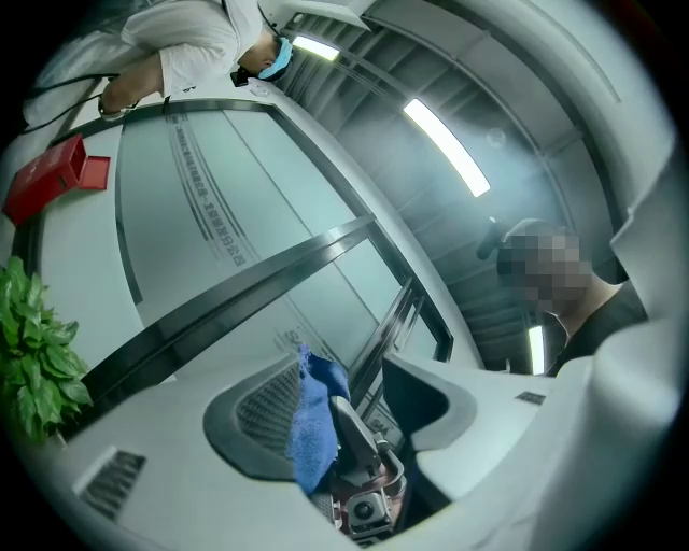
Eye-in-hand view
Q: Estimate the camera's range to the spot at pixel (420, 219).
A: 6.7 feet
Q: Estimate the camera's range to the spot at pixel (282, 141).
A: 4.9 feet
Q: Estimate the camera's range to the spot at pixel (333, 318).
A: 3.5 feet
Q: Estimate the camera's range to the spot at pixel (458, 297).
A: 7.3 feet
